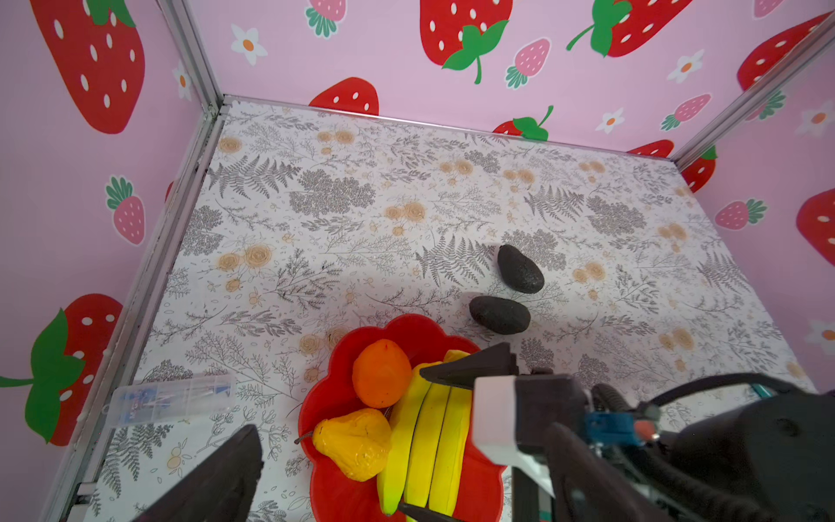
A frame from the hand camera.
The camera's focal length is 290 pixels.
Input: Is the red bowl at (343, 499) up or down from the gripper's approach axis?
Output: down
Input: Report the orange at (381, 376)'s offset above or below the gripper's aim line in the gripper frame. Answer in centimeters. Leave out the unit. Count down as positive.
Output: 16.6
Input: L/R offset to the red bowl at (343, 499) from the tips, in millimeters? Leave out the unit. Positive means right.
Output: -65
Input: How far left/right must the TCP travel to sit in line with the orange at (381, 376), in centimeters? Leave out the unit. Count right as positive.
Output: -2.8
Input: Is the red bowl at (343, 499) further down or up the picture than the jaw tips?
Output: down
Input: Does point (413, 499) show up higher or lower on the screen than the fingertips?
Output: lower
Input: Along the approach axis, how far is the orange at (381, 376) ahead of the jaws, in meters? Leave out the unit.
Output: 0.190
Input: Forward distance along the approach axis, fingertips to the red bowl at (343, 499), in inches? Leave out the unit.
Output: 4.5
